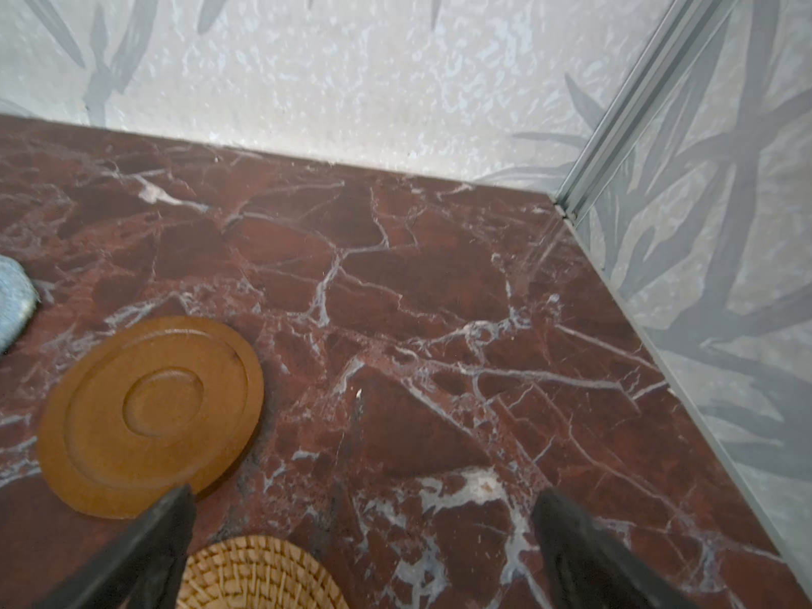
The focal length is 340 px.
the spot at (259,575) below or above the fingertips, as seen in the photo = below
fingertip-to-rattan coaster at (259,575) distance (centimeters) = 10
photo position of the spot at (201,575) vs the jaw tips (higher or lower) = lower
